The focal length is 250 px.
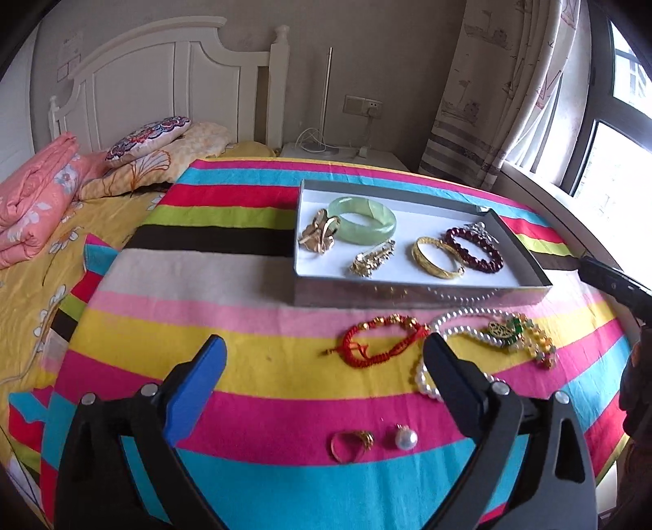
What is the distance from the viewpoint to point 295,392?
14.2 centimetres

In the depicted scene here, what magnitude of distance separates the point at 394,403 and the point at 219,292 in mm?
156

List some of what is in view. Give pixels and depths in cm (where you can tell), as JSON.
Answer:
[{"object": "box", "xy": [525, 261], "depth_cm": 24.8}, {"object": "red cord bracelet", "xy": [379, 341]}]

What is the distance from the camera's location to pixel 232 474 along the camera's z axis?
9.7 centimetres

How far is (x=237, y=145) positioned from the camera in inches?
36.01

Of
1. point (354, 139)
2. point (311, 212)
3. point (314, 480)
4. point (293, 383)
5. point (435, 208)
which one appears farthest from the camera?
point (354, 139)

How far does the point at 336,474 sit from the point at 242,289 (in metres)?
0.153

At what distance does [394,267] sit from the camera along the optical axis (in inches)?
9.22

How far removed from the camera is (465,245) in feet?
0.926

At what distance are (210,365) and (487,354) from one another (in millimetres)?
203

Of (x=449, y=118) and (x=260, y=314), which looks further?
(x=449, y=118)

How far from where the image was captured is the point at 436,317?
196 millimetres

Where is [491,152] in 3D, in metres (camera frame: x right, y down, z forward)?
(0.504, -0.351, 0.583)

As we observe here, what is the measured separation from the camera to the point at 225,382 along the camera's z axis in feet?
0.455

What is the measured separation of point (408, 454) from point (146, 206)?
31.35 inches

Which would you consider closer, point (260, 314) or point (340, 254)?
point (260, 314)

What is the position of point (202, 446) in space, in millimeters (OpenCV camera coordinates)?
(-71, 103, 106)

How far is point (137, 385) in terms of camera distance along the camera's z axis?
0.398 feet
